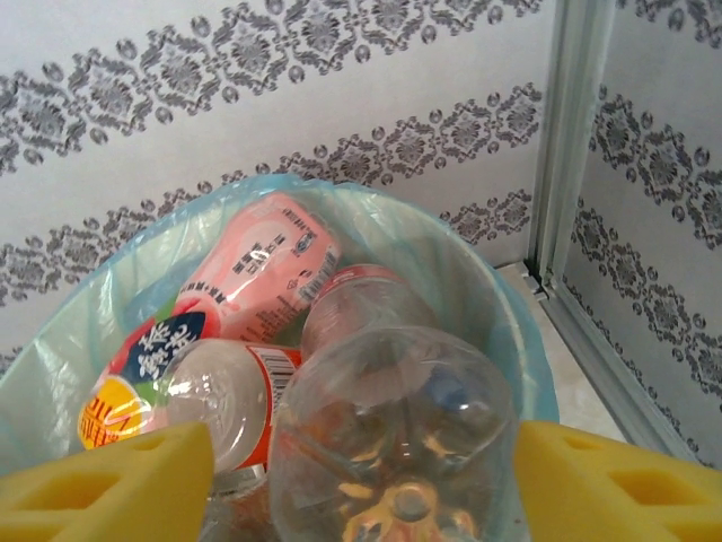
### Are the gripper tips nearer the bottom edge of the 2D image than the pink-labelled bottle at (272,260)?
Yes.

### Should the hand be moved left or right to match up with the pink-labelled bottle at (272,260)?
That's left.

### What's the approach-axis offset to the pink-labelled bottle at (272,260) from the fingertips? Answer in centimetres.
About 14.9 cm along the axis.

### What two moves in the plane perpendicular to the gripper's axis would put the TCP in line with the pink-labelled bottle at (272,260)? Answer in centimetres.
Shift 4.7 cm to the left and 2.4 cm down.

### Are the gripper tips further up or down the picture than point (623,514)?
In the picture, the gripper tips appear further up.

